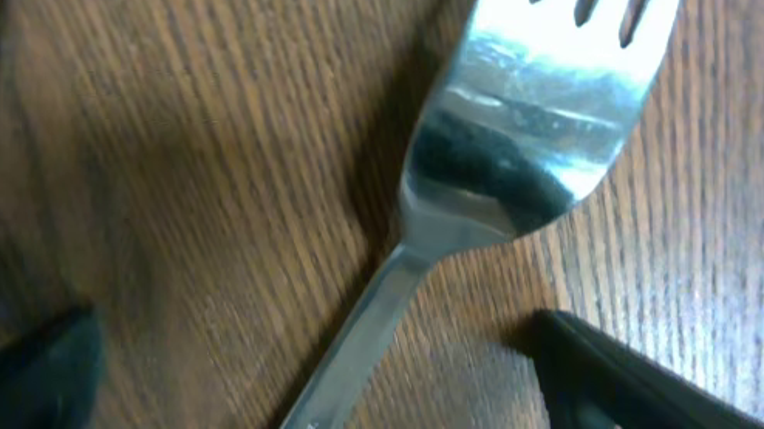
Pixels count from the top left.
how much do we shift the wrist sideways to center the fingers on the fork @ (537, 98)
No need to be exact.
Right 1 inch.
